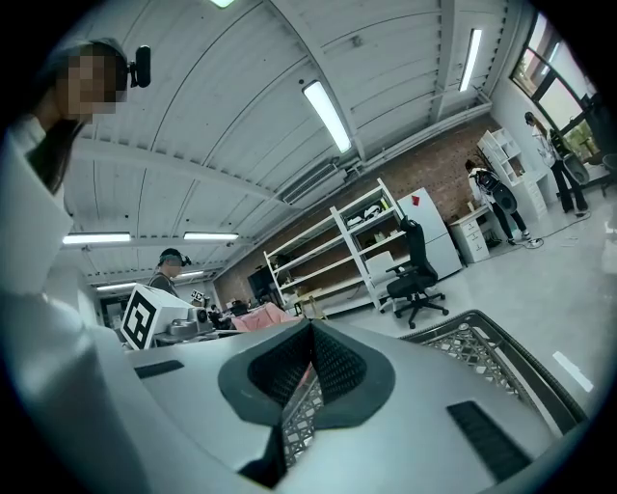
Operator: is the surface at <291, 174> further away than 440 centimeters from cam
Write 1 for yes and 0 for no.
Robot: 0
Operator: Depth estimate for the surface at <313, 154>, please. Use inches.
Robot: approximately 90.9 inches
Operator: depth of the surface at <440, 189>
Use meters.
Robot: approximately 2.219 meters
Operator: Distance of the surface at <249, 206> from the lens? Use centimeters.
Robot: approximately 294.2 centimeters
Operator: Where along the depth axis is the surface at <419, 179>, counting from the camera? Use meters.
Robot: approximately 2.399 meters
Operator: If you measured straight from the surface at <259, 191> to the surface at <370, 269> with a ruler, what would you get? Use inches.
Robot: approximately 93.8 inches
